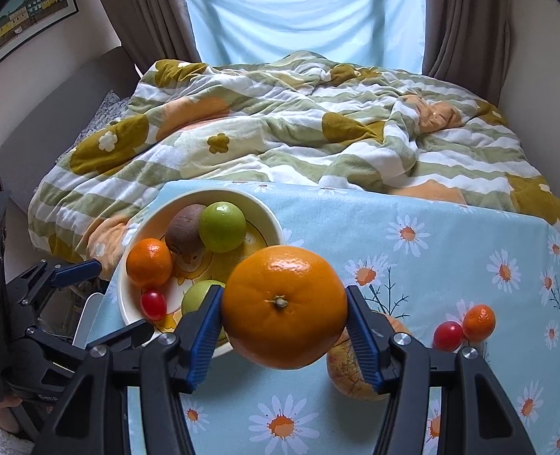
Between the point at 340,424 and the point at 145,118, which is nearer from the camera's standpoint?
the point at 340,424

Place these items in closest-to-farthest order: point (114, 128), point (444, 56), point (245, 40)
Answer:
point (114, 128), point (444, 56), point (245, 40)

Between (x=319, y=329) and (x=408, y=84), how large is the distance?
1.058 m

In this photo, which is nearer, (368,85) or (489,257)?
(489,257)

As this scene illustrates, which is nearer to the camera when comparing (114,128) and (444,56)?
(114,128)

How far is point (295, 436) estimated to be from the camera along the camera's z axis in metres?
0.159

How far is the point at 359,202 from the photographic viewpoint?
290 millimetres

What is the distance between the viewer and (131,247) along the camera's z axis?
0.261m

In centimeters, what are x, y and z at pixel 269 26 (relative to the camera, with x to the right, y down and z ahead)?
(-6.3, -111.3, 102.3)

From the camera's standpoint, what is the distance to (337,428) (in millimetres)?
158

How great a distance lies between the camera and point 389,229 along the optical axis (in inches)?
10.35

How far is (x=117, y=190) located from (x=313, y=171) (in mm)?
587

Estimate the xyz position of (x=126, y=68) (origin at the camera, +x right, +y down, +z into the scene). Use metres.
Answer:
(-0.936, -0.973, 1.038)

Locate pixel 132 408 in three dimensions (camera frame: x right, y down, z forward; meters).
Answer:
(-0.166, 0.201, 0.179)

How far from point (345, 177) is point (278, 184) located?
0.571 ft

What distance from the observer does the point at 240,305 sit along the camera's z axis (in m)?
0.092

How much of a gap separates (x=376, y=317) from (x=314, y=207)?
219 mm

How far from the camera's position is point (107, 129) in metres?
0.667

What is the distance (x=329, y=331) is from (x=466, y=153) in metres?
0.766

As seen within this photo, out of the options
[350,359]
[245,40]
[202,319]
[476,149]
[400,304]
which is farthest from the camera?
[245,40]

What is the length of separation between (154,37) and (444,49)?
1508mm

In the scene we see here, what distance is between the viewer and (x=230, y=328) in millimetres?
94

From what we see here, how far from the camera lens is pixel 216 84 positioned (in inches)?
27.98
